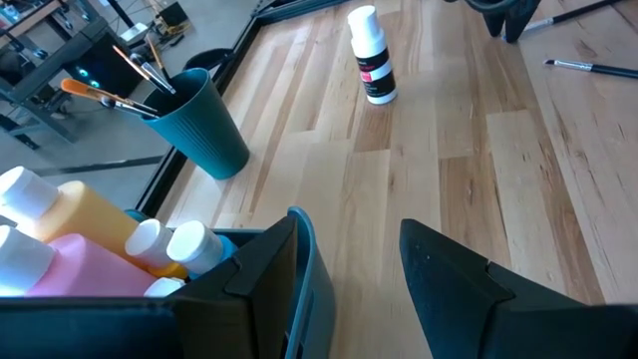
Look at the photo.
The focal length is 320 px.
Along where the gripper points, the separation between its tips and the teal cup located at (x=195, y=126) is 0.22 m.
The in-plane displacement between the gripper axis and the black label located at (x=380, y=88) amounts to 0.05 m to the right and 0.03 m up.
To touch the white bottle located at (x=369, y=35), the robot must shift its gripper 0.04 m to the right, 0.08 m up and 0.24 m forward.
To bring the tool in line with the teal cup located at (x=195, y=126), nudge it left.
